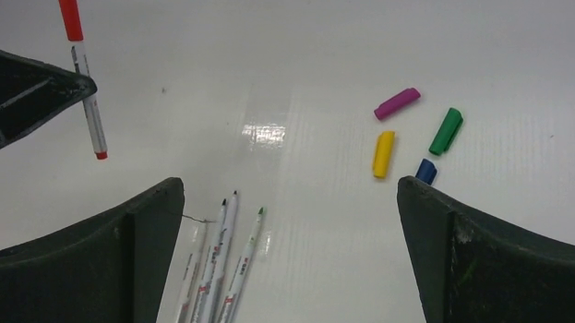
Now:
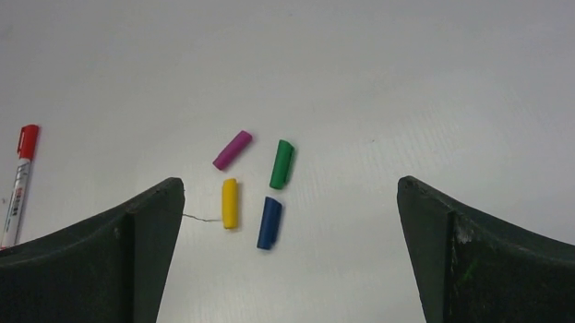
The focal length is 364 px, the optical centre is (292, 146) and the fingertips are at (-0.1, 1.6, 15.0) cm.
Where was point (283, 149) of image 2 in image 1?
[452, 118]
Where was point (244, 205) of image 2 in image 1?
[396, 159]
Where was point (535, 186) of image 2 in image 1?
out of view
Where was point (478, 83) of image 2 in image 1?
out of view
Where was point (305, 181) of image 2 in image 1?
[467, 155]
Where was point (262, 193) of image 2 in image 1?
[419, 153]
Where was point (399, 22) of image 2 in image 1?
out of view
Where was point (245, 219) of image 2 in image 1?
[394, 172]
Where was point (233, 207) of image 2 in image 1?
[386, 158]
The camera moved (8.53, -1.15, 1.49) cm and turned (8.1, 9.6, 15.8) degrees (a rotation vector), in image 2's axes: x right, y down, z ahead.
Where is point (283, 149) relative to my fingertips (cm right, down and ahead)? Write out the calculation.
Same point in image 1: (452, 118)
Lens distortion: small
Without the rotation = (452, 118) rotated by (-8.1, -9.6, -15.8) degrees = (378, 137)
Disparity in x = 378 - 283 = 95 px
Pixels from centre = 378 - 292 = 86 px
Depth = (focal length * move right - pixels from centre * move ahead) / disparity = (364 * 8.53 - 86 * 1.49) / 95 = (3104.92 - 128.14) / 95 = 2976.78 / 95 = 31.3 cm
Right of the camera = (x - centre x) * depth / focal length = (283 - 292) * 31.3 / 364 = -0.8 cm
Down from the camera = (y - centre y) * depth / focal length = (149 - 146) * 31.3 / 364 = 0.3 cm
From the fingertips = (right, down, depth) - fingertips = (-0.8, 0.3, 31.3) - (-0.1, 1.6, 15.0) = (-0.7, -1.3, 16.3) cm
Between the fingers? no
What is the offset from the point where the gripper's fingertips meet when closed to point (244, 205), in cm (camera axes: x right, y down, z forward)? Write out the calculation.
Same point in image 1: (396, 159)
Lens distortion: small
Without the rotation = (396, 159) rotated by (-8.1, -9.6, -15.8) degrees = (340, 189)
Disparity in x = 340 - 244 = 96 px
Pixels from centre = 340 - 292 = 48 px
Depth = (focal length * move right - pixels from centre * move ahead) / disparity = (364 * 8.53 - 48 * 1.49) / 96 = (3104.92 - 71.52) / 96 = 3033.4 / 96 = 31.6 cm
Right of the camera = (x - centre x) * depth / focal length = (244 - 292) * 31.6 / 364 = -4.2 cm
Down from the camera = (y - centre y) * depth / focal length = (205 - 146) * 31.6 / 364 = 5.1 cm
From the fingertips = (right, down, depth) - fingertips = (-4.2, 5.1, 31.6) - (-0.1, 1.6, 15.0) = (-4.1, 3.5, 16.6) cm
Between the fingers? no
